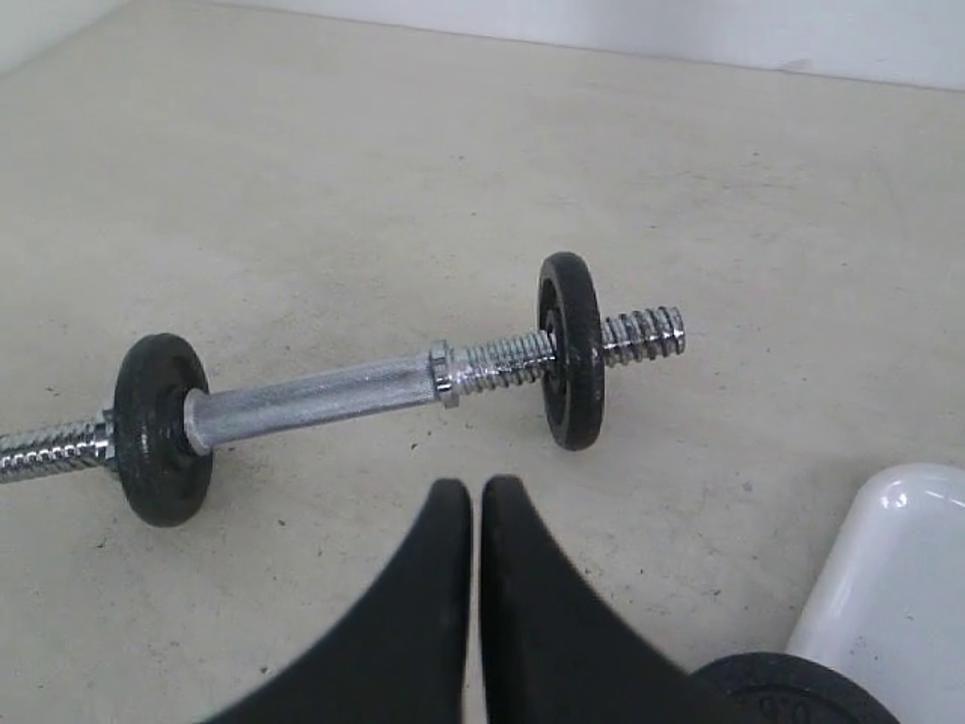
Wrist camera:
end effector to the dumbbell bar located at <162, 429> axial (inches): 8
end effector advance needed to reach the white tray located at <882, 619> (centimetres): 13
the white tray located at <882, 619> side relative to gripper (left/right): right
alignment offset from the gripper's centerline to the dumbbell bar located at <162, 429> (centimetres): left by 14, down by 9
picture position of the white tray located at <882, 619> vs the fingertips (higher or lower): lower
